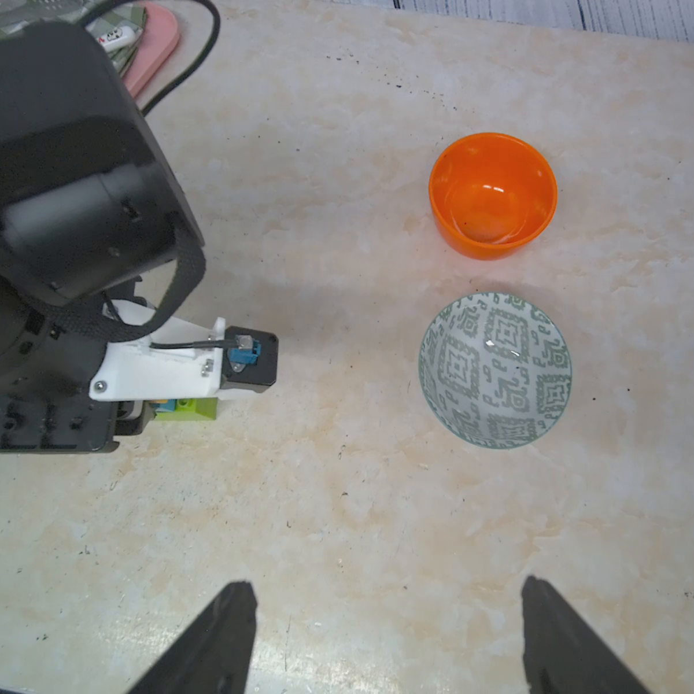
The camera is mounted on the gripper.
the patterned bowl located at (x=495, y=357) vs the orange bowl located at (x=491, y=181) closer to fingers: the patterned bowl
